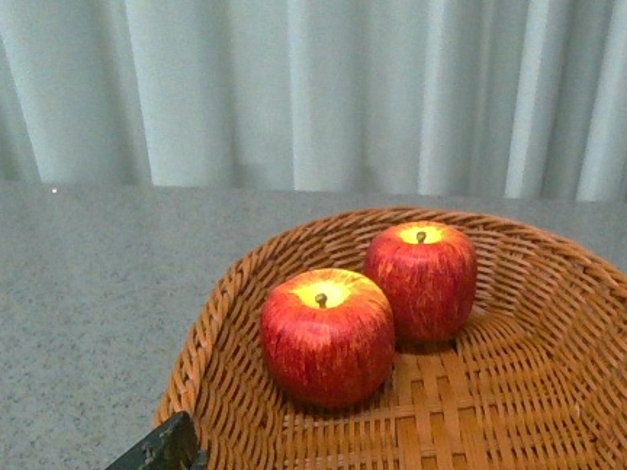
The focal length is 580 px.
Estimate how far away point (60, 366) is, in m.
0.362
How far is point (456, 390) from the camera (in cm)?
32.9
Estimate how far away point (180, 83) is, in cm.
60.8
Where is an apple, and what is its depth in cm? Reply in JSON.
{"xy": [327, 319], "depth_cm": 28.0}
